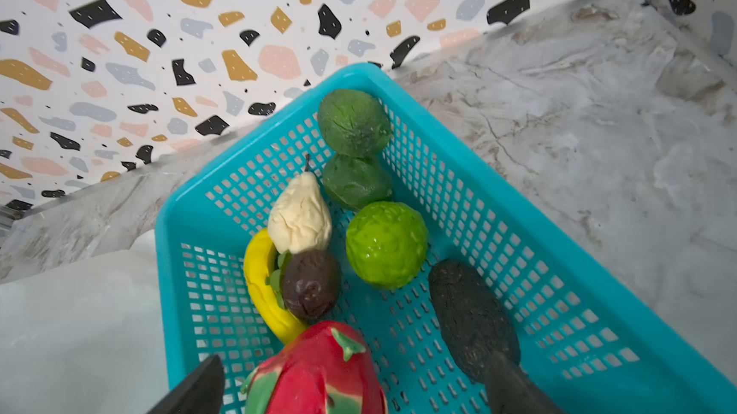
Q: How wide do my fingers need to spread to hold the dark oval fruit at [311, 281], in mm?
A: About 51 mm, judging by the image.
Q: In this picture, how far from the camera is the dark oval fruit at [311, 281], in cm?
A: About 25 cm.
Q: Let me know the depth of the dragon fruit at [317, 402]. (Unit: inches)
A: Looks like 6 in.
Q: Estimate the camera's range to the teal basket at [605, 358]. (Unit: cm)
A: 16 cm.
